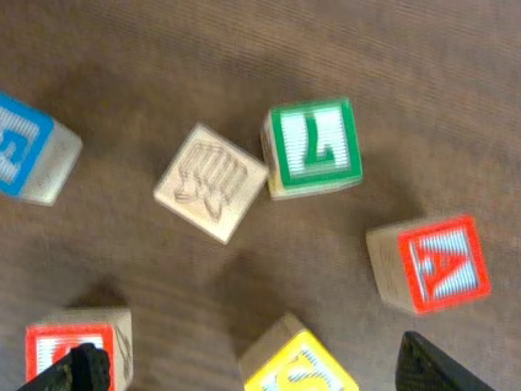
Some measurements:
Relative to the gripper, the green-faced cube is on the right.
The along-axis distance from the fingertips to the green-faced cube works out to 72 mm.
